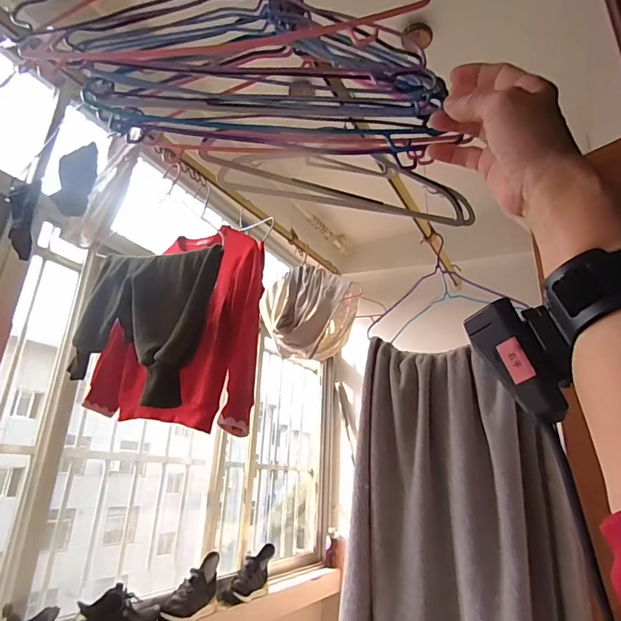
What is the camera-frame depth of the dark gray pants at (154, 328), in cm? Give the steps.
Edge pixels: (215, 244), (164, 409)
True span across the line of sight ~ 33.1 cm
Span in pixels = sqrt((215 - 164)**2 + (409 - 244)**2) = 173 px
Focal length ~ 430 px
Distance from the camera = focal length * true span / span in pixels = 430 * 33.1 / 173 = 82.3 cm
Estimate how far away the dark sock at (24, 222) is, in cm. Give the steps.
Edge pixels: (31, 183), (20, 260)
True span across the line of sight ~ 14.2 cm
Span in pixels = sqrt((31 - 20)**2 + (260 - 183)**2) = 78 px
Distance from the camera = focal length * true span / span in pixels = 430 * 14.2 / 78 = 78.3 cm
